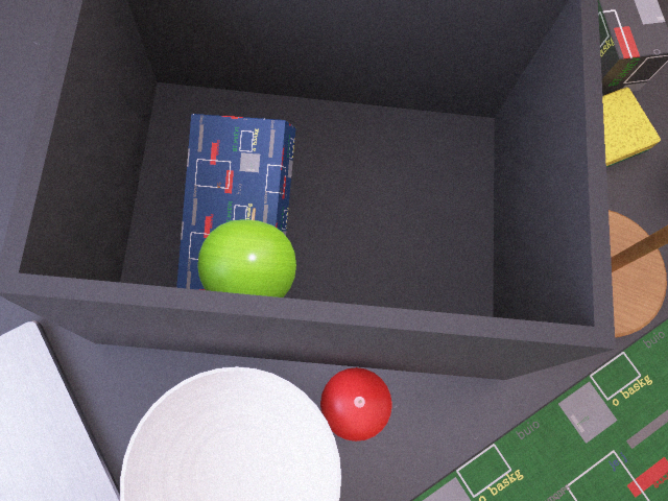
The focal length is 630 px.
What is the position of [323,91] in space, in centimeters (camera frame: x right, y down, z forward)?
(-1.2, -17.1, 67.7)

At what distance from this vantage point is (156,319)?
44.6 centimetres

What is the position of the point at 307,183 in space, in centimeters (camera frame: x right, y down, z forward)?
(-2.8, -7.1, 66.4)

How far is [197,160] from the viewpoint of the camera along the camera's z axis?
0.57 m

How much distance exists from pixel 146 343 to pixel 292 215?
193mm

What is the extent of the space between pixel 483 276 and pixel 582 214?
20.7 cm

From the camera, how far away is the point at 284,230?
1.950 ft

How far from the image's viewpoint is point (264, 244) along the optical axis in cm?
49.4

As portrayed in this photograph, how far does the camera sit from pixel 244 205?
0.57 m

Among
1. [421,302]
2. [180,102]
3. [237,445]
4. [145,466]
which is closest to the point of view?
[145,466]

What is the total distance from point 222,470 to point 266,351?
0.12 m

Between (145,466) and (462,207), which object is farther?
(462,207)

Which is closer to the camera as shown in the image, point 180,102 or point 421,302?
point 421,302

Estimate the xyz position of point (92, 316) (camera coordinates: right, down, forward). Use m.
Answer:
(-0.174, 0.048, 0.455)

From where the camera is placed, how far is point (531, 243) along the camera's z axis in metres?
0.55

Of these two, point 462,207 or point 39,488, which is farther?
point 462,207

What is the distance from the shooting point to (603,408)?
1294 mm

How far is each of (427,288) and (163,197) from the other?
0.938 ft

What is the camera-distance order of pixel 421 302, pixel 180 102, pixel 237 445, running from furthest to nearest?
1. pixel 180 102
2. pixel 421 302
3. pixel 237 445

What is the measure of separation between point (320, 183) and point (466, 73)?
0.18m

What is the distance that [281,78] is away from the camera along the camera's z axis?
0.66m

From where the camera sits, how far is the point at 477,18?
0.54m

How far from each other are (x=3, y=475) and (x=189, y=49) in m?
0.43
